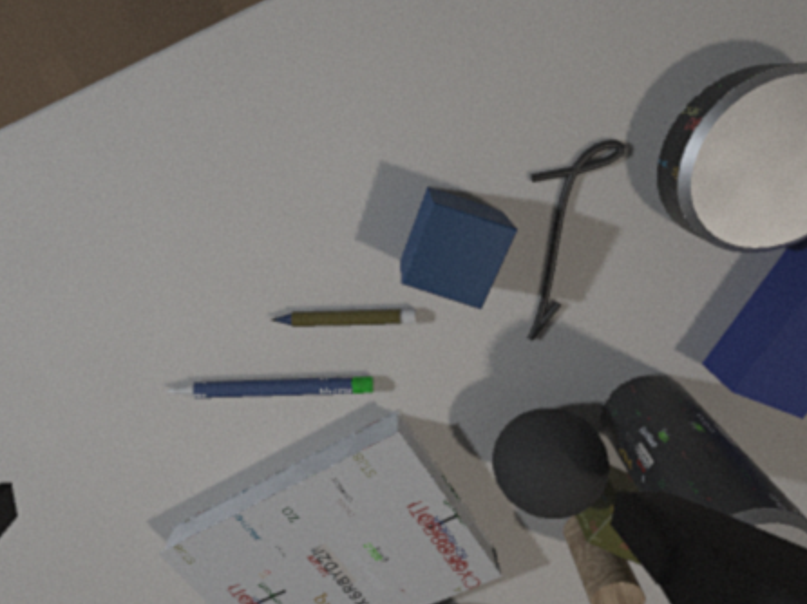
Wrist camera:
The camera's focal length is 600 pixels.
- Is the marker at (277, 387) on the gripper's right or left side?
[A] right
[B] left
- B
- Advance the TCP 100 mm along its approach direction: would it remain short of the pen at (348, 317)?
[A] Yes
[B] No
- A
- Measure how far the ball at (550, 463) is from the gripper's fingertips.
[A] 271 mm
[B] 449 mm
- A
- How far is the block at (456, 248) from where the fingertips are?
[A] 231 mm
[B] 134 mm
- A
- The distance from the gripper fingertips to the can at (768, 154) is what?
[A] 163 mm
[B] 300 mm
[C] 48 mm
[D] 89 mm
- B
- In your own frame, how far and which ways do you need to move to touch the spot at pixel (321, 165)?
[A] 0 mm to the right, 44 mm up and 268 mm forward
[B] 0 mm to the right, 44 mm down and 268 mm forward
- A
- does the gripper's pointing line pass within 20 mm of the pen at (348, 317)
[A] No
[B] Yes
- A
